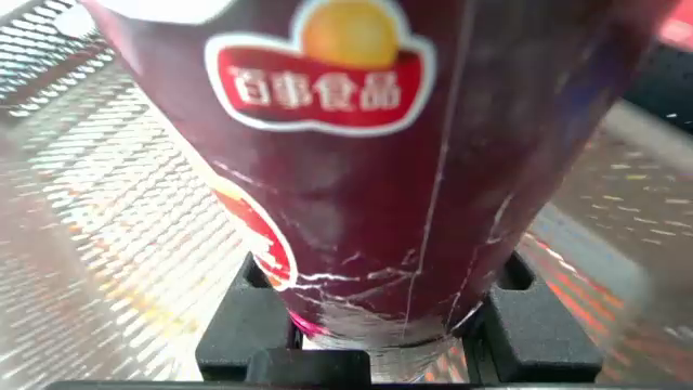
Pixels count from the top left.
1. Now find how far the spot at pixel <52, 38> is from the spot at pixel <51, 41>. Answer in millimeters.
3 millimeters
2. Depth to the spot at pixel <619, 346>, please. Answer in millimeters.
204 millimeters
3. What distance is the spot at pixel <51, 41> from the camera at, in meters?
0.312 meters
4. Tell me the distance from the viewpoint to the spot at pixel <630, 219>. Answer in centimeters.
22.1 centimeters
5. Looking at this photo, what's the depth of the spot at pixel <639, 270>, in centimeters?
21.7 centimeters
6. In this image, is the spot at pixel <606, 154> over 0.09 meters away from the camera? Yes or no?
Yes
